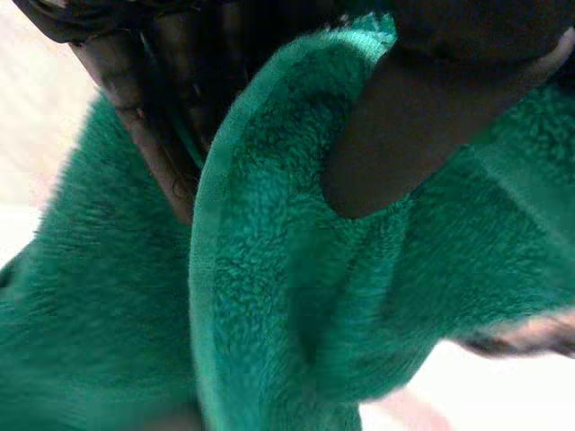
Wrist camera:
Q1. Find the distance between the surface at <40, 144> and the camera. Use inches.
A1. Maybe 20.4 inches.

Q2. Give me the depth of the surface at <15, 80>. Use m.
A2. I'd estimate 0.481 meters.

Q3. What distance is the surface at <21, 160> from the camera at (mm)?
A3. 512 millimeters or so.

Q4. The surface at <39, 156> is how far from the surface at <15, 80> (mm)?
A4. roughly 106 millimeters

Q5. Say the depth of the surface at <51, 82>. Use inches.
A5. Roughly 19.8 inches from the viewpoint.

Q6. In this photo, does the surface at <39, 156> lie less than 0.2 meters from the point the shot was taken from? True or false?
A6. false

